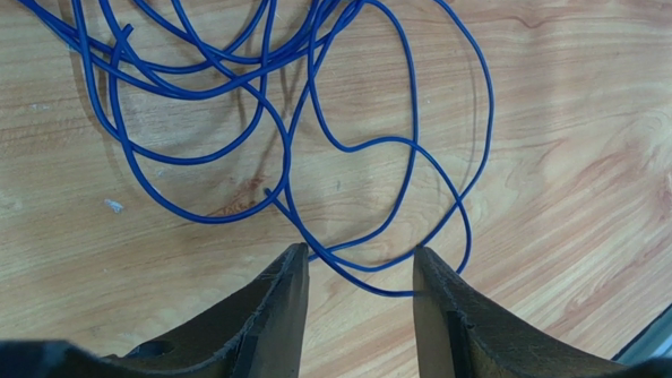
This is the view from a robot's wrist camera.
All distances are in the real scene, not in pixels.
[request] What's the spatial distance between point (580, 96) and point (58, 232)? Tell me briefly.
[reply] Looks like 25.4 cm.
[request] Could you estimate how far point (467, 146) is from the camera? Answer in a sentence.
[reply] That's 21.4 cm.
[request] Tell me the distance between the camera and point (396, 53). Tell me briefly.
[reply] 18.0 cm from the camera.
[request] Compute the depth of point (104, 52) in camera coordinates. Answer in a sentence.
[reply] Its depth is about 12.4 cm.
[request] Which is further off, point (487, 93) or point (58, 232)? Answer in a sentence.
[reply] It's point (487, 93).
[request] Tell me the distance between the camera and point (475, 149). Answer in a sentence.
[reply] The depth is 21.7 cm.
